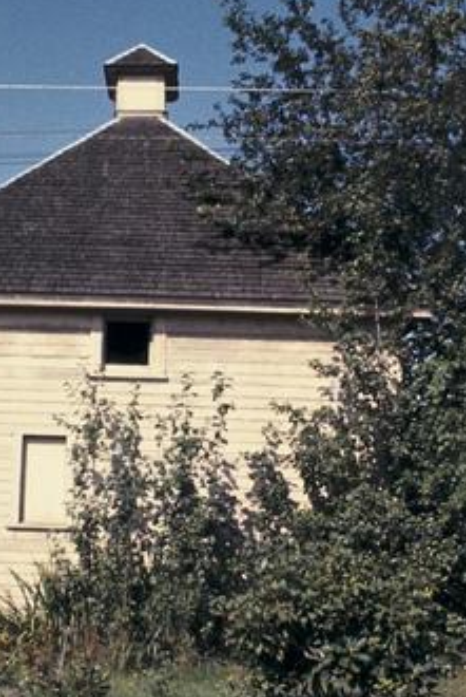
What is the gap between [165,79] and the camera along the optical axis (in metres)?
19.3

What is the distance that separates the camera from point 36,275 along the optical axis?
51.3 feet

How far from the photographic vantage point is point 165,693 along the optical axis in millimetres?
10563

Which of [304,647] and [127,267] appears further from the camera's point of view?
[127,267]

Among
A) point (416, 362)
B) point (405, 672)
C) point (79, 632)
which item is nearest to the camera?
point (405, 672)

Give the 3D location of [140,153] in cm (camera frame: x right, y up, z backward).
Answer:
(-136, 285, -1837)

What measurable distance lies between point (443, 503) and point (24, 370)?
5589 mm

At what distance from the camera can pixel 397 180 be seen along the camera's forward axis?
1482 centimetres

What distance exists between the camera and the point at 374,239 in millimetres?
14874

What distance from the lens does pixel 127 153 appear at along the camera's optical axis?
1836 cm

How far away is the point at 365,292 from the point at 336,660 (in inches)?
249

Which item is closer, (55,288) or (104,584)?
(104,584)

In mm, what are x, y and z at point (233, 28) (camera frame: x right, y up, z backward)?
(-12, 4178, -16637)

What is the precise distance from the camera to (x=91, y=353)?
15.4 m

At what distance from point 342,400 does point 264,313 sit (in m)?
2.08

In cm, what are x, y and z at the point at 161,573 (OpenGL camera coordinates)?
(-74, -231, -1270)

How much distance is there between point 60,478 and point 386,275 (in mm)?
4634

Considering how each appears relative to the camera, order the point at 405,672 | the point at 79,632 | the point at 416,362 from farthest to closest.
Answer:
the point at 416,362
the point at 79,632
the point at 405,672

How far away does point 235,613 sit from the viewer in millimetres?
9447

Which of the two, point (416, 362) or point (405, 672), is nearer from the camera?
point (405, 672)

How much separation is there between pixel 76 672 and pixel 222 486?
449 cm

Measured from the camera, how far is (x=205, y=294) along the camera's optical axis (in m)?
15.4

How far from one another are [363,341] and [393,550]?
4596 millimetres
